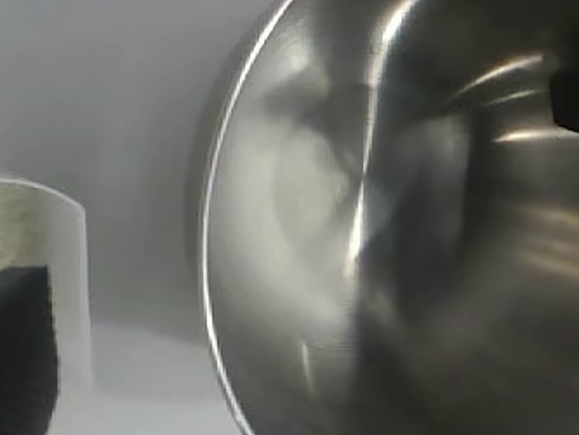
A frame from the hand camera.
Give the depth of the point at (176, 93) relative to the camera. That's 34.6 cm.
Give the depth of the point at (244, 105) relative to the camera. That's 35.7 cm.
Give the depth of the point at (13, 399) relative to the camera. That's 11.4 cm.
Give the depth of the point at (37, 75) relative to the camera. That's 32.1 cm.
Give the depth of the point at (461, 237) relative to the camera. That's 40.1 cm.
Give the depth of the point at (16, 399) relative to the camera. That's 11.5 cm.
